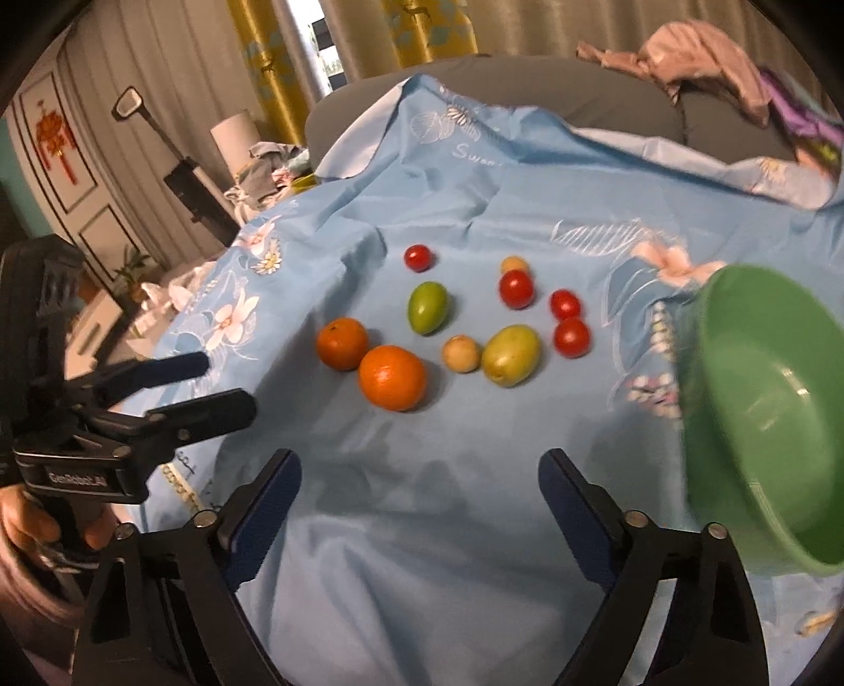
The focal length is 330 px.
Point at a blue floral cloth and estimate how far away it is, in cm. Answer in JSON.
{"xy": [420, 561], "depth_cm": 15.2}
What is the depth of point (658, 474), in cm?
12.7
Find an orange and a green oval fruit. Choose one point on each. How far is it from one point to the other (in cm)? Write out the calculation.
Orange: at (391, 374), depth ≈ 20.1 cm
Green oval fruit: at (511, 355), depth ≈ 19.9 cm
Offset across the image ≈ 7.6 cm
Depth offset = 20.1 − 19.9 = 0.2 cm
Distance = √(offset across the image² + depth offset²) = √(7.6² + 0.2²) = 7.6 cm
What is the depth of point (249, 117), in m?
0.801
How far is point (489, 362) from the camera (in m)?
0.206
